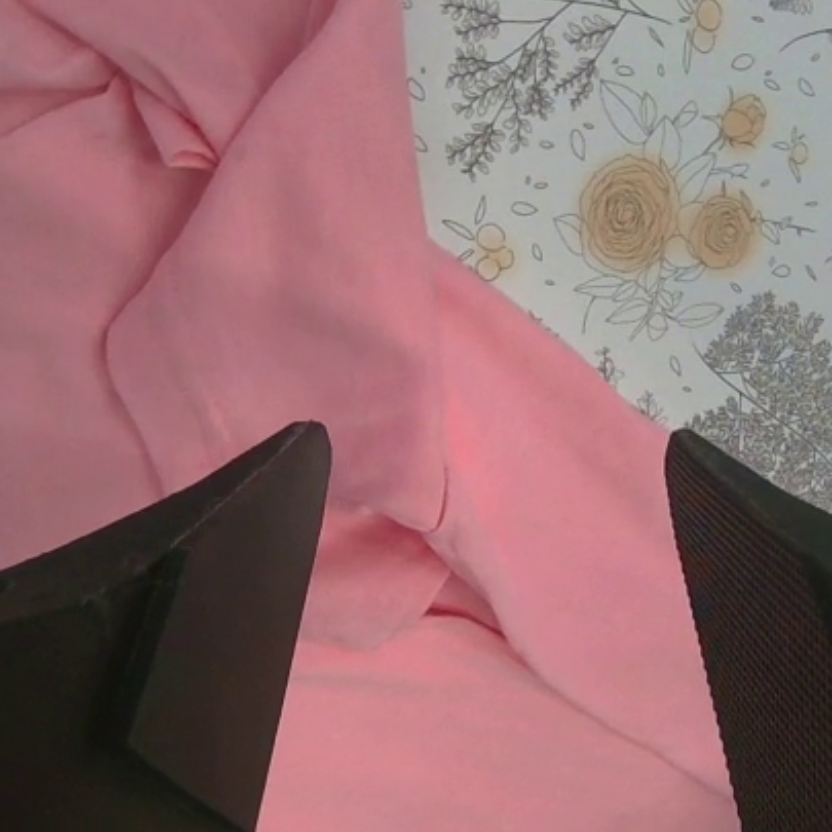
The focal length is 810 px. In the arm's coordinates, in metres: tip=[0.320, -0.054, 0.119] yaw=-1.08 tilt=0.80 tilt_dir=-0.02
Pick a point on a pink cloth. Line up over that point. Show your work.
Pink cloth: pixel (146, 251)
Where the gripper would land: (362, 358)
Offset right in the picture ≈ -0.052 m
Offset up in the picture ≈ 0.030 m
Picture right, in the arm's axes = (cos(yaw), sin(yaw)) = (cos(-1.08), sin(-1.08)) = (0.471, -0.882)
Picture up, in the arm's axes = (-sin(yaw), cos(yaw)) = (0.882, 0.471)
Move = offset right · picture right + offset up · picture up = -0.052 · (0.471, -0.882) + 0.030 · (0.882, 0.471) = (0.002, 0.060) m
New position = tip + move = (0.320, -0.054) + (0.002, 0.060) = (0.322, 0.006) m
Length of the move = √(0.002² + 0.060²) = 0.060 m
Lined up before the move (within 0.02 m)? 0.060 ≥ 0.02, so no
